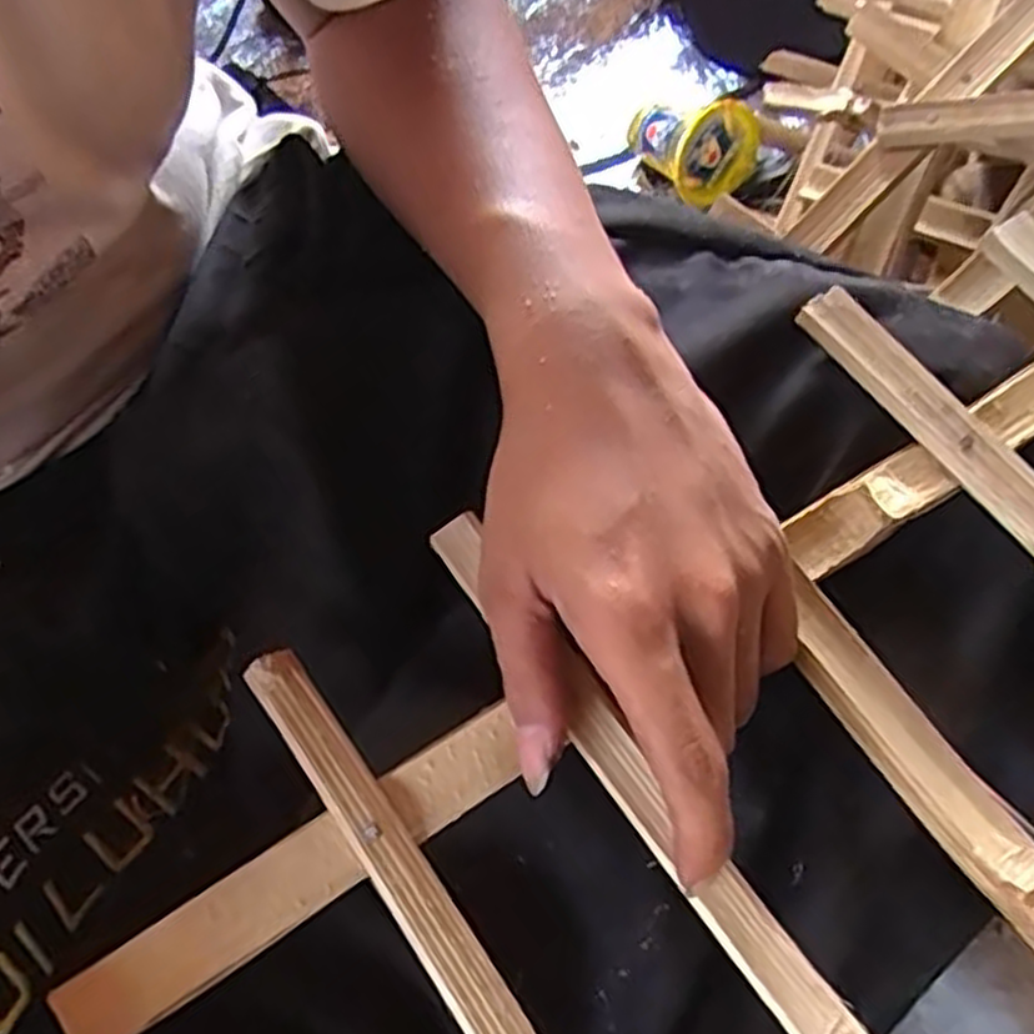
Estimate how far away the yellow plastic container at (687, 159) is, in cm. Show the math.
Endpoints: (627, 145), (761, 145)
Real span ~ 9.7 cm
Span in pixels = 761 - 627 = 134 px
Focal length ~ 930 px
Depth = focal length * real span / span in pixels = 930 * 9.7 / 134 = 67.3 cm
